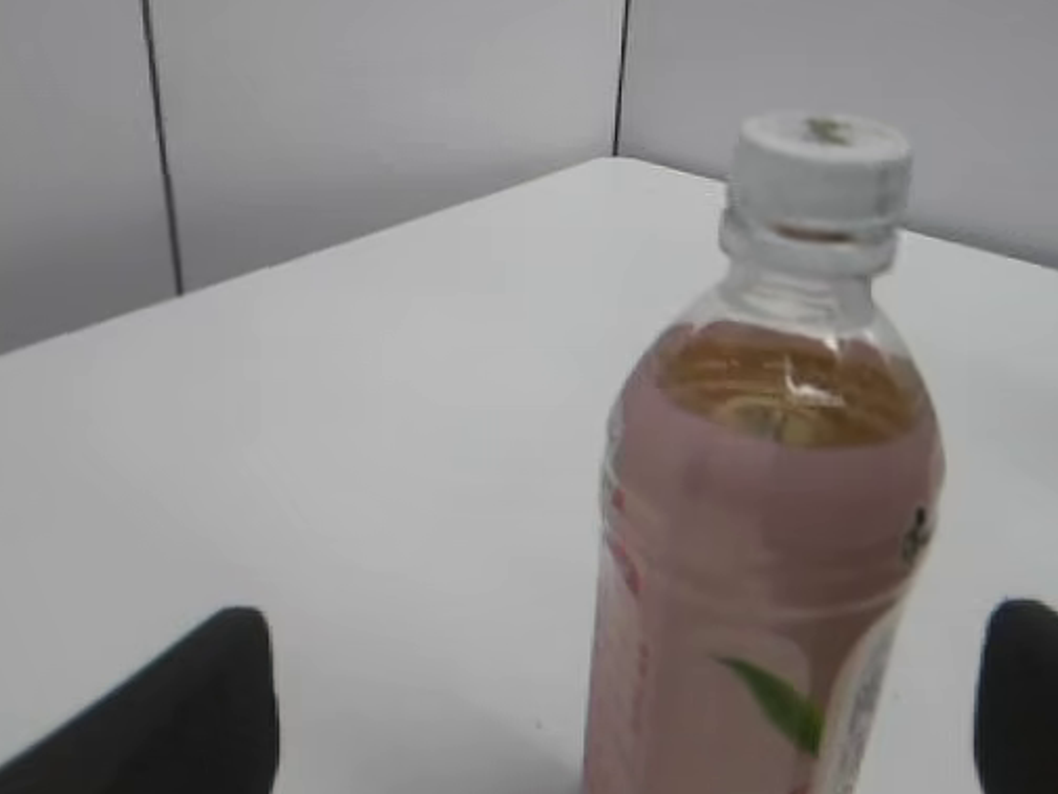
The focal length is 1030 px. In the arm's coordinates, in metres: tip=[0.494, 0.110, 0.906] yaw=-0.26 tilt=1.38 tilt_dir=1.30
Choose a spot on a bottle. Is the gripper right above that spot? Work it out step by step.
Bottle: pixel (763, 601)
Spot straight below the gripper: below the picture
Gap right in the picture ≈ 0.027 m
Gap up in the picture ≈ 0.047 m
Picture right, in the arm's axes = (cos(yaw), sin(yaw)) = (cos(-0.26), sin(-0.26)) = (0.966, -0.257)
Picture up, in the arm's axes = (-sin(yaw), cos(yaw)) = (0.257, 0.966)
Move = gap right × picture right + gap up × picture up = 0.027 × (0.966, -0.257) + 0.047 × (0.257, 0.966) = (0.038, 0.038) m
Goal = tip + move = (0.494, 0.110) + (0.038, 0.038) = (0.532, 0.148) m
Distance to move = √(0.038² + 0.038²) = 0.054 m
Lined up (within 0.02 m)? 0.054 ≥ 0.02, so no
